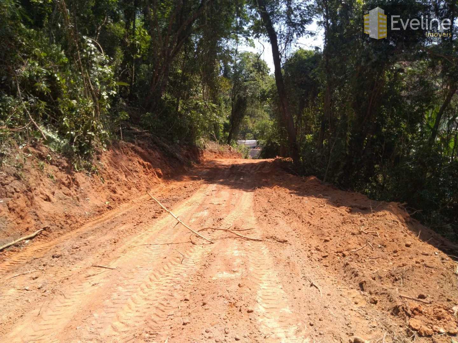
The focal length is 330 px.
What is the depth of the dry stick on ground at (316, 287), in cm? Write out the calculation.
Edge pixels: (309, 279), (321, 296)
Actual size ~ 25.6 cm
Size in pixels = sqrt((321 - 309)**2 + (296 - 279)**2) = 21 px
Depth = focal length * actual size / size in pixels = 330 * 25.6 / 21 = 402.3 cm
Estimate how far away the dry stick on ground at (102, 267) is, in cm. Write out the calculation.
Edge pixels: (92, 265), (116, 268)
Actual size ~ 33.3 cm
Size in pixels = sqrt((116 - 92)**2 + (268 - 265)**2) = 24 px
Depth = focal length * actual size / size in pixels = 330 * 33.3 / 24 = 457.9 cm
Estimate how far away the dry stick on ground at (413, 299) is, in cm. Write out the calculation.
Edge pixels: (399, 295), (431, 303)
Actual size ~ 38.2 cm
Size in pixels = sqrt((431 - 399)**2 + (303 - 295)**2) = 33 px
Depth = focal length * actual size / size in pixels = 330 * 38.2 / 33 = 382.0 cm
